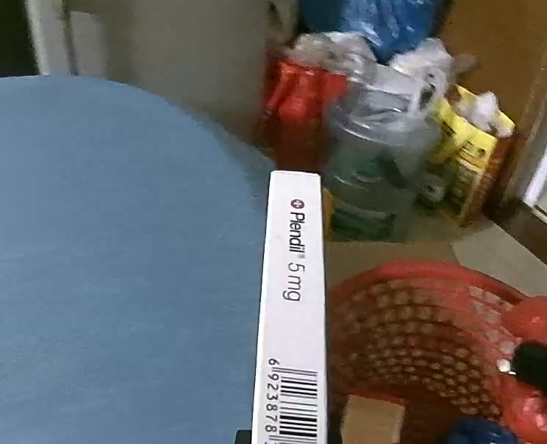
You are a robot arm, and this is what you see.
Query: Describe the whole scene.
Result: A slim white carton with printed text and a barcode stands out in front of the camera, beside a blue surface with a rounded edge. A red plastic basket with holes in its sides is at the lower right. Behind it, several bags and a clear plastic container sit on the floor.
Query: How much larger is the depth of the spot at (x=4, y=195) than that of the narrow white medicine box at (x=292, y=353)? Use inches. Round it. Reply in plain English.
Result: Depth-wise, the spot at (x=4, y=195) exceeds the narrow white medicine box at (x=292, y=353) by 9 in.
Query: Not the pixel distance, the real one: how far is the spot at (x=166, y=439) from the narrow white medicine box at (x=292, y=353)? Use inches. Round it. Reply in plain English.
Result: From the spot at (x=166, y=439) to the narrow white medicine box at (x=292, y=353) it is 5 in.
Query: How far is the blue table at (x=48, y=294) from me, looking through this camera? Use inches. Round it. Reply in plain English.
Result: In this image, the depth of the blue table at (x=48, y=294) is roughly 10 in.
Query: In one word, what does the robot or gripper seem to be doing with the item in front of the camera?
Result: Holding
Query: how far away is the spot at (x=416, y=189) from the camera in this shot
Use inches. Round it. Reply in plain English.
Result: The picture puts the spot at (x=416, y=189) at a depth of 43 in.
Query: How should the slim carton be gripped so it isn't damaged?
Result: Grip it gently by its sides so the thin card doesn't get crushed.
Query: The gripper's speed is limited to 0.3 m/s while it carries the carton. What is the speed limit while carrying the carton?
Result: 0.3 m/s
